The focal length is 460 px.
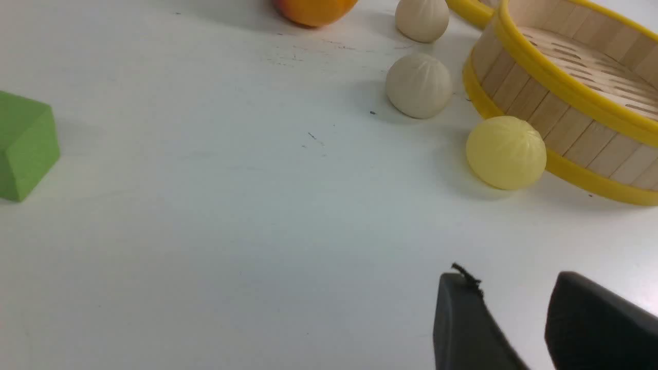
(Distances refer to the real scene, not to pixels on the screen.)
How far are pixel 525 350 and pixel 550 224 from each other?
108 mm

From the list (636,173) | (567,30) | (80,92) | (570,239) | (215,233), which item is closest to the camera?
(215,233)

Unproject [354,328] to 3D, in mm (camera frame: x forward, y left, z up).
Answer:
(219, -11, -65)

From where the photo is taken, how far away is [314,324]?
0.21 m

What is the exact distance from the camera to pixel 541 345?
0.24 metres

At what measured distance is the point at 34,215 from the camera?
213 mm

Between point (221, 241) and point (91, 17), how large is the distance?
0.21m

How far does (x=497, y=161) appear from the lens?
0.31 m

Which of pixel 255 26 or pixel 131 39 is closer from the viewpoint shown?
pixel 131 39

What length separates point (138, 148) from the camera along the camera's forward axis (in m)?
0.26

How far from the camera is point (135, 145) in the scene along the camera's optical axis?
25.9 centimetres

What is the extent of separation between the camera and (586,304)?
9.9 cm

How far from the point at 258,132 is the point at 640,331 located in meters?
0.24

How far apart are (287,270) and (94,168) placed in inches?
4.44

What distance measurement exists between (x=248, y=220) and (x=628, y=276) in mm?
244

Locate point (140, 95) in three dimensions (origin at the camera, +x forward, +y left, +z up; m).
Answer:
(0.288, 0.118, 0.059)

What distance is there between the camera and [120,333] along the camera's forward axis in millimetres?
188

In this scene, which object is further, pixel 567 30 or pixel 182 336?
pixel 567 30

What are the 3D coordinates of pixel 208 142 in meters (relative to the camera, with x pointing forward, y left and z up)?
(0.277, 0.073, 0.029)

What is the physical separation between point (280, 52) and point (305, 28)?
0.169ft

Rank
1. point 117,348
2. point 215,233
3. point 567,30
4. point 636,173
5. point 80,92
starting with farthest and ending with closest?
point 567,30 > point 636,173 > point 80,92 > point 215,233 > point 117,348

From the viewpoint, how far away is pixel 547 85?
33.5cm

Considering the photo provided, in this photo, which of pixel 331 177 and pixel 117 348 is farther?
pixel 331 177
